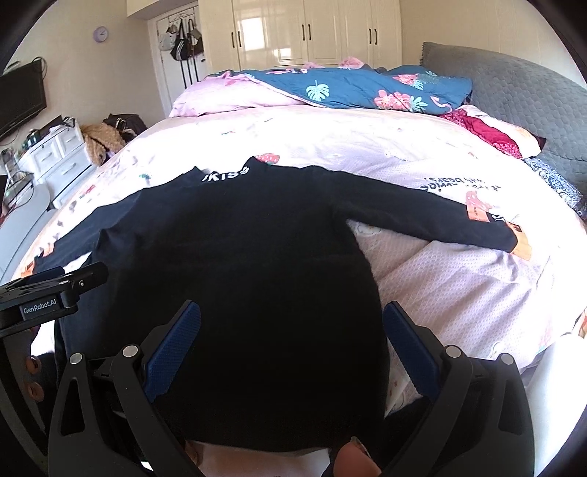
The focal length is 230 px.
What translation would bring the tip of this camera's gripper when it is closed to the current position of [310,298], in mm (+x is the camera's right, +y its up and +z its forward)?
(15, -14, 63)

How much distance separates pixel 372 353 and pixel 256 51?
9.471 feet

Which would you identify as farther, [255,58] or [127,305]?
[255,58]

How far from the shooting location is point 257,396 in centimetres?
13.6

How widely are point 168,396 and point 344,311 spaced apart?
16.7 cm

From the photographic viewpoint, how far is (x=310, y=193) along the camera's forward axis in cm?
33.6

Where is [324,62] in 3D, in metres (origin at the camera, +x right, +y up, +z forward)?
(0.385, 2.102, 2.021)

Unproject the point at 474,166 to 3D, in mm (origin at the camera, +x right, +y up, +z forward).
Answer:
(455, 186, 398)

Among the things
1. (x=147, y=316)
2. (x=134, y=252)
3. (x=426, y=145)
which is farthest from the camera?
(x=426, y=145)

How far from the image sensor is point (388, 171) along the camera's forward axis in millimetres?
386

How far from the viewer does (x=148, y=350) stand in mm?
65

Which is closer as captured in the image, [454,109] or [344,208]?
[344,208]

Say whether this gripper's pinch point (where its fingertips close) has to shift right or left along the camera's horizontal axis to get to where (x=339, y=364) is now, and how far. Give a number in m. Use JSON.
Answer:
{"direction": "right", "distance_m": 0.035}

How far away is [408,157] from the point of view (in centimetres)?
44.9

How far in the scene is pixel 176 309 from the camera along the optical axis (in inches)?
7.87

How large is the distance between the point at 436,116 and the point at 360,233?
3.903ft

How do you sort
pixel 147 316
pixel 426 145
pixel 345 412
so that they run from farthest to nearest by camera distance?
1. pixel 426 145
2. pixel 147 316
3. pixel 345 412

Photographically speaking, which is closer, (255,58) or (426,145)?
(426,145)

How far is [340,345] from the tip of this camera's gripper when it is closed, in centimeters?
6.5

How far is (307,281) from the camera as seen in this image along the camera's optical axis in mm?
207

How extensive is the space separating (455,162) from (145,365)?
61.8cm

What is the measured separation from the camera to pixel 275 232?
0.277 m

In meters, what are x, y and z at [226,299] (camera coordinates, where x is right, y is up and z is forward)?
(-0.063, -0.057, 0.206)

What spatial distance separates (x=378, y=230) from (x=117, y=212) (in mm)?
469

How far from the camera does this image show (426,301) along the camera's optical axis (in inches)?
6.98

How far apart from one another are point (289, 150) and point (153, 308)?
43.7 centimetres

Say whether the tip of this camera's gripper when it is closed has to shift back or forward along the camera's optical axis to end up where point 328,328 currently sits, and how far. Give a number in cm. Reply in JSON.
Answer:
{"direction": "forward", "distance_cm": 4.1}
